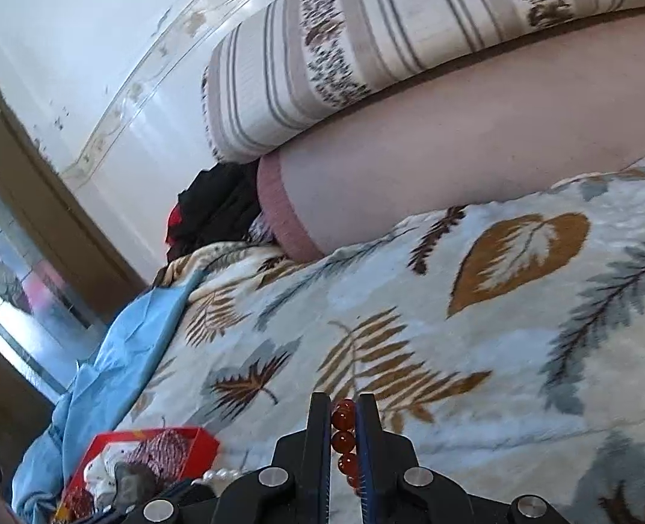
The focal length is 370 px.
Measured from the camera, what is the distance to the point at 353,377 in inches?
12.25

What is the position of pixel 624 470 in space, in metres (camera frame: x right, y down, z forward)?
(0.160, 0.104, 0.122)

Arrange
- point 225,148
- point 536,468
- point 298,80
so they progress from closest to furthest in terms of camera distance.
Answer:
point 536,468 < point 298,80 < point 225,148

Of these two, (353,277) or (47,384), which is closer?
(353,277)

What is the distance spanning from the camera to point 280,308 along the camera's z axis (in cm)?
49.6

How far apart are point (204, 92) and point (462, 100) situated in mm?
441

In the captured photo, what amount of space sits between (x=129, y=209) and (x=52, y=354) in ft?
1.944

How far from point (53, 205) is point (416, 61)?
130.0 cm

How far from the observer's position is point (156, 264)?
1368 mm

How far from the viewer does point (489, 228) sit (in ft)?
1.186

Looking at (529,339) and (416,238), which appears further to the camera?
(416,238)

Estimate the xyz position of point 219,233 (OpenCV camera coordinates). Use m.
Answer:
(-0.219, -0.064, 0.768)

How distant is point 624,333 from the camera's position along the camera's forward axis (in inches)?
7.21

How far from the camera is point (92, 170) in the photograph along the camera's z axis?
3.845 ft

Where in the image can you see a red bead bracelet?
(344, 443)

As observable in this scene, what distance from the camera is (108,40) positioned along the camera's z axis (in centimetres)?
81.1

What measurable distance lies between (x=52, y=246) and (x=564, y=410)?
4.687 feet

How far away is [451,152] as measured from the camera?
0.442 meters
